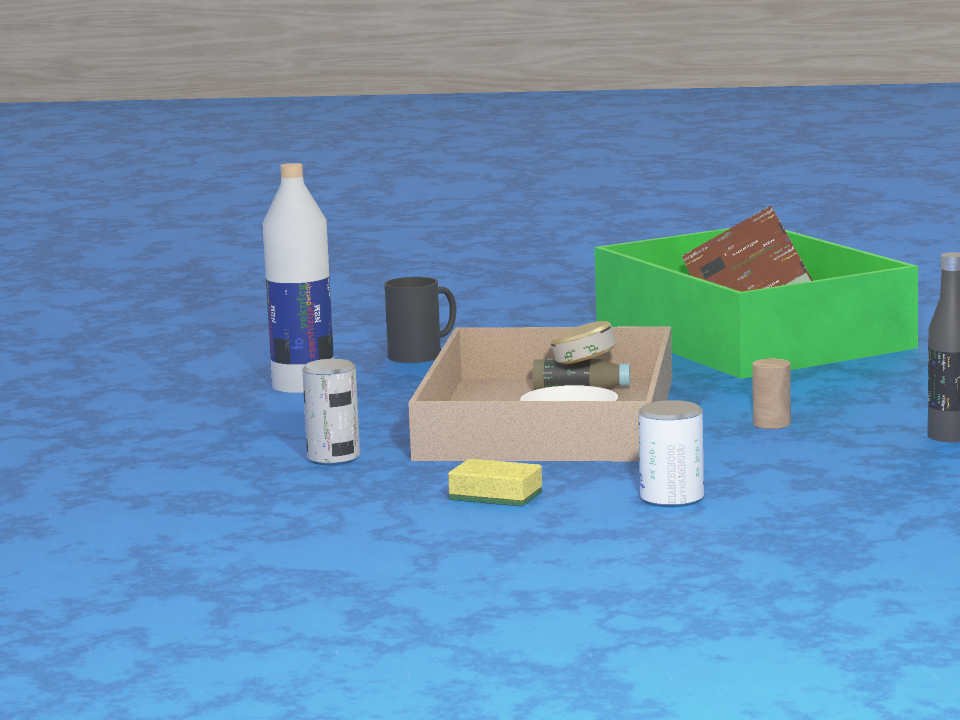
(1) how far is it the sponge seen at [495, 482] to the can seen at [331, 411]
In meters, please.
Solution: 0.27
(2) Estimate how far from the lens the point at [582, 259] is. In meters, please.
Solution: 4.24
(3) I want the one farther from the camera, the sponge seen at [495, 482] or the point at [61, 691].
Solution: sponge seen at [495, 482]
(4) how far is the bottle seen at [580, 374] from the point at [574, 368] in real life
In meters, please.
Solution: 0.01
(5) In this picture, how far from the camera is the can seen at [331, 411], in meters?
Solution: 3.06
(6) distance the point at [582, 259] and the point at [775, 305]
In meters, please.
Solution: 0.86
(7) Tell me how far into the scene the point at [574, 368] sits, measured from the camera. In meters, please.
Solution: 3.36
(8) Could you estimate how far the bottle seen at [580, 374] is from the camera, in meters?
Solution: 3.36
